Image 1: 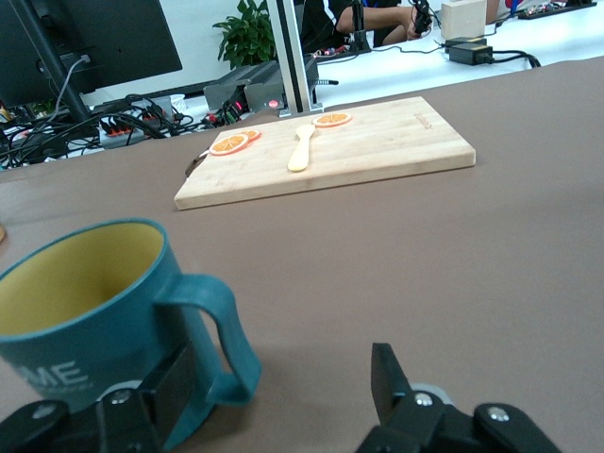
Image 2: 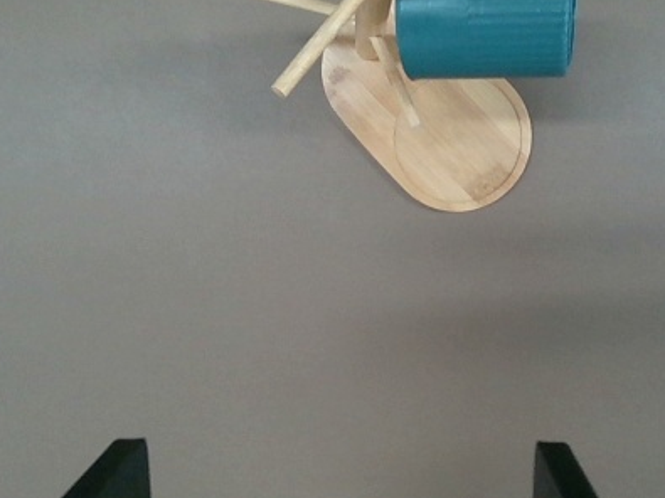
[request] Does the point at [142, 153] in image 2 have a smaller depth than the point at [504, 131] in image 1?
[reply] no
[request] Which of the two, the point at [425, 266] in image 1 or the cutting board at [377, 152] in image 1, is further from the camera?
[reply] cutting board at [377, 152] in image 1
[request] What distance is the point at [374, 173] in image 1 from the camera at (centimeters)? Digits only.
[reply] 38.7
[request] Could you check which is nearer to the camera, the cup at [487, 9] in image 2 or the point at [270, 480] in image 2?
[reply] cup at [487, 9] in image 2
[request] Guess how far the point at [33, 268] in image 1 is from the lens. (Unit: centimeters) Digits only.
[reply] 18.0
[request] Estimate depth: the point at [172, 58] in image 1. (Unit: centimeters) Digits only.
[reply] 91.0
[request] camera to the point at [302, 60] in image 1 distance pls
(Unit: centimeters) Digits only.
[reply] 60.6
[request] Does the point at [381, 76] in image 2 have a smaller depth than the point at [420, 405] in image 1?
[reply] no
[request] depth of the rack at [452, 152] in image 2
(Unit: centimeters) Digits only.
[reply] 60.1
